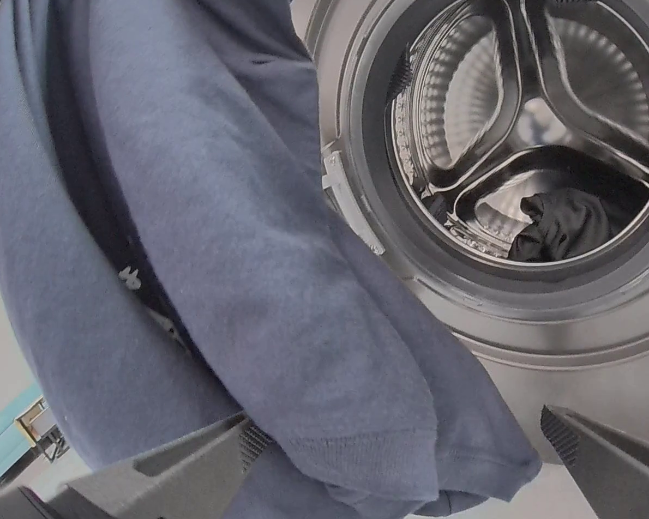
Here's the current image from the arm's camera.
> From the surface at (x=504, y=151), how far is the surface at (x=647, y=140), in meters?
roughly 0.244 m
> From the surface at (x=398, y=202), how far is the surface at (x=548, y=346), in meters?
roughly 0.230 m
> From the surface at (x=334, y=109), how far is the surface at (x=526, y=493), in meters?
roughly 0.582 m
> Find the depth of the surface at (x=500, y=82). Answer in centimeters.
About 35.5 cm from the camera.
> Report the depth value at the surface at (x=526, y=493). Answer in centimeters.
Maybe 26.6 cm.
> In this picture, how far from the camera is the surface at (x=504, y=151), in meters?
Looks like 0.404 m.
